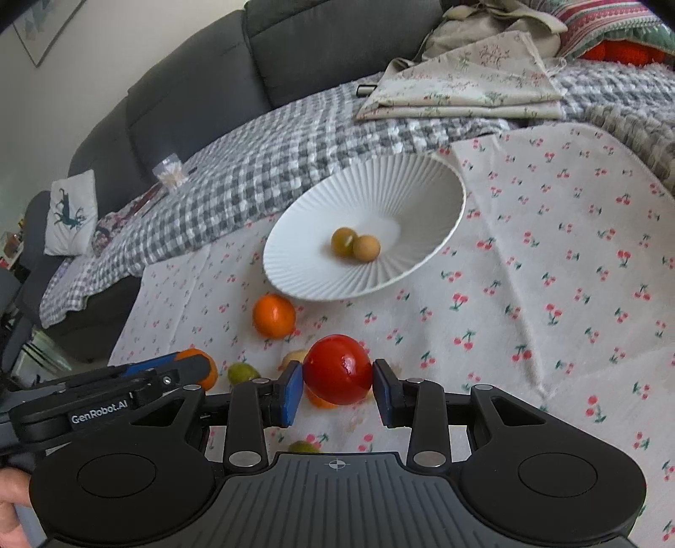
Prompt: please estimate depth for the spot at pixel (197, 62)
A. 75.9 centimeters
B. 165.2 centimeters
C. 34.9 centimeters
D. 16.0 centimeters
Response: A

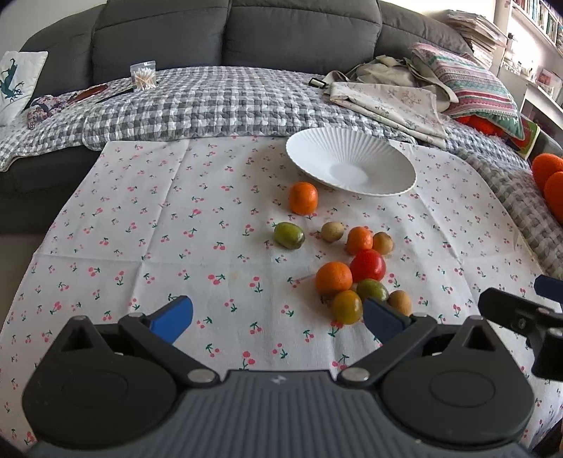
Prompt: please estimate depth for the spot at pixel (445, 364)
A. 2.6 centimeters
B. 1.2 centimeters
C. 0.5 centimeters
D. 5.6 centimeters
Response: D

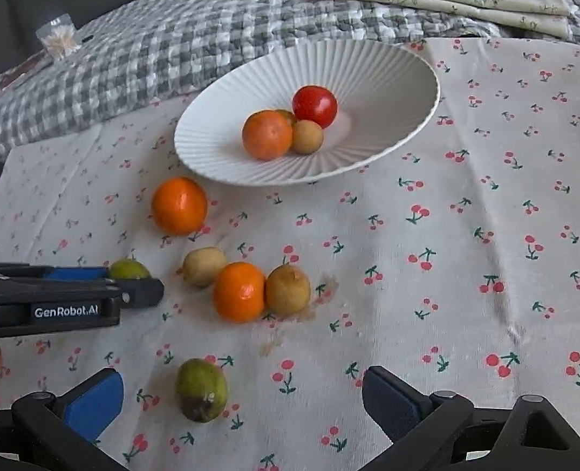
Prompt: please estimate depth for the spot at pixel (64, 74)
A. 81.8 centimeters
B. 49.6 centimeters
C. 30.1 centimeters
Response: B

